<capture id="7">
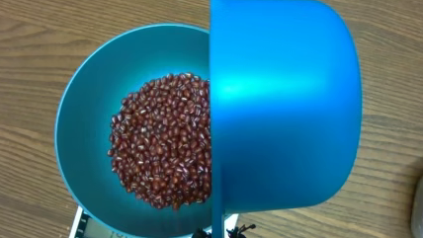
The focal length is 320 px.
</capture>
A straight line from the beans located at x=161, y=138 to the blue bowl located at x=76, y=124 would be 6.9cm long.
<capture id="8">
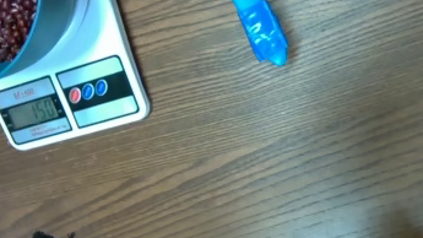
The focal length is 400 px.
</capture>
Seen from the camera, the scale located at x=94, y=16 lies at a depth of 36.4cm.
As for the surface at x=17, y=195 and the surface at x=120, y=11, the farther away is the surface at x=17, y=195.
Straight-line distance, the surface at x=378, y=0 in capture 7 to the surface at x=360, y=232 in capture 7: 25.7cm.
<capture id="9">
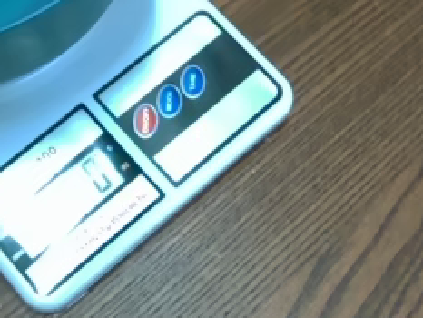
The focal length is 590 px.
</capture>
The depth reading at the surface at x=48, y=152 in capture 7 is 35.2cm.
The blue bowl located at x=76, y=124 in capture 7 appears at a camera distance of 26.6cm.
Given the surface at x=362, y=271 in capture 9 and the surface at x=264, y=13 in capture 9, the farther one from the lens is the surface at x=264, y=13 in capture 9.
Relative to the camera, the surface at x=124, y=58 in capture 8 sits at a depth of 36.5cm.
